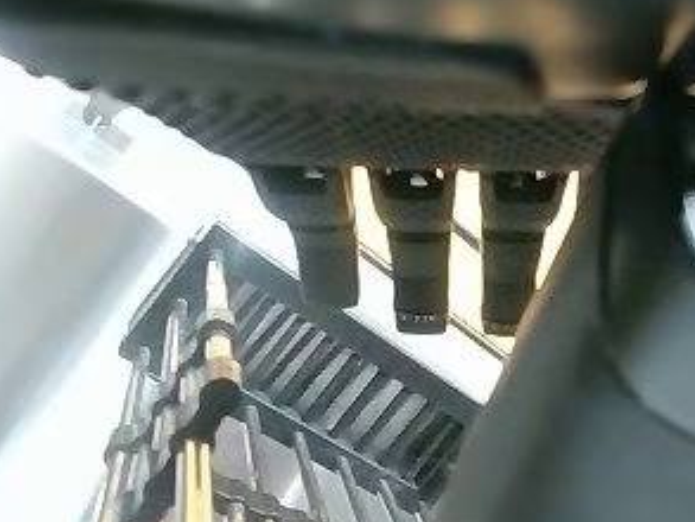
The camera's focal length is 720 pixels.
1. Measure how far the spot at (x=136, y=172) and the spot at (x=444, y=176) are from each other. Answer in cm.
Around 29.8 cm
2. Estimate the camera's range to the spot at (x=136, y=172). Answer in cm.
Around 38.8 cm
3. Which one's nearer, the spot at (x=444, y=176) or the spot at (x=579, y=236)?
The spot at (x=579, y=236)
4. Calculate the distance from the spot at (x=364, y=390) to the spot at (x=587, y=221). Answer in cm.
Around 34.9 cm
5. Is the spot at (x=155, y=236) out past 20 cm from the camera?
Yes
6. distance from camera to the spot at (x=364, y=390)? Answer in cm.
Around 40.3 cm
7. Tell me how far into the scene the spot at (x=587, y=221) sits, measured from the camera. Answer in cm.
Around 6.2 cm
